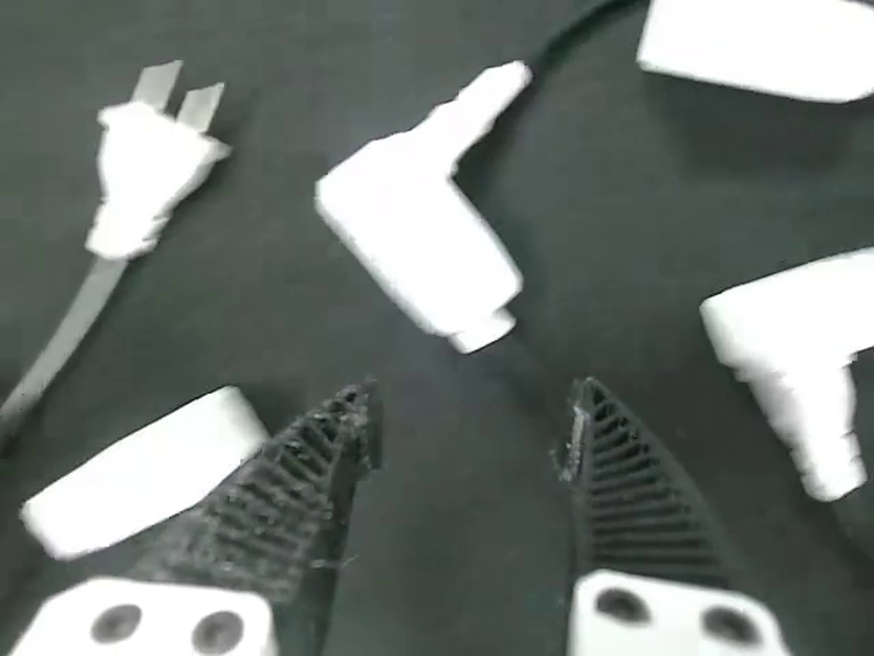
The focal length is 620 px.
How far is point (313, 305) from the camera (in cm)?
17.5
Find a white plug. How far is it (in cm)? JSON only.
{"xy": [392, 204], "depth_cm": 14.9}
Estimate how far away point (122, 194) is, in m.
0.168
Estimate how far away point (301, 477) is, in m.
0.102
